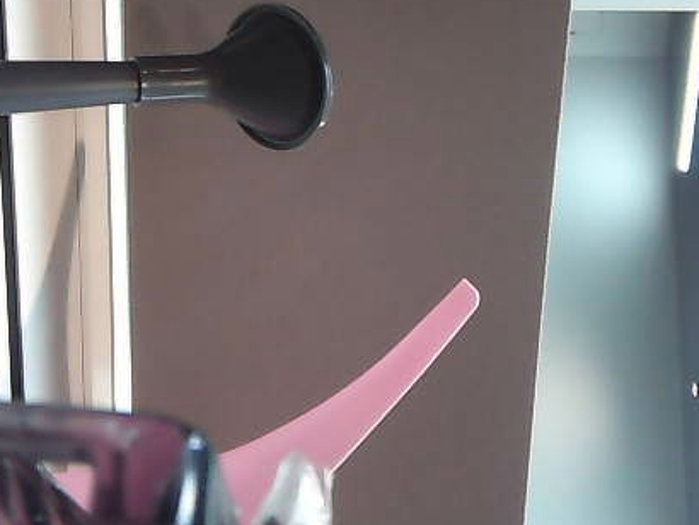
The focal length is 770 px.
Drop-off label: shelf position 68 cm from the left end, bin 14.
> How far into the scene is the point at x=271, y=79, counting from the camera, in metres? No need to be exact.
0.3 meters
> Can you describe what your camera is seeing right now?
I see a flat brown surface with a dark, flared, funnel-like object on a shaft at the upper left and a pink, tapering piece reaching in from the lower left. Part of a blurry, partly transparent object, probably my gripper, fills the bottom left corner. On the right, past the brown surface's edge, is a blurry blue-grey area with a bright strip of light.
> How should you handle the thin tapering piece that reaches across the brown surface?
I should grip it gently near its wider part and avoid bending its narrow tip.
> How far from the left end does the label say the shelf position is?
The label says the shelf position is 68 cm from the left end.
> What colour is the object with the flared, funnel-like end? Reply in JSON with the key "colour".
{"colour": "black"}
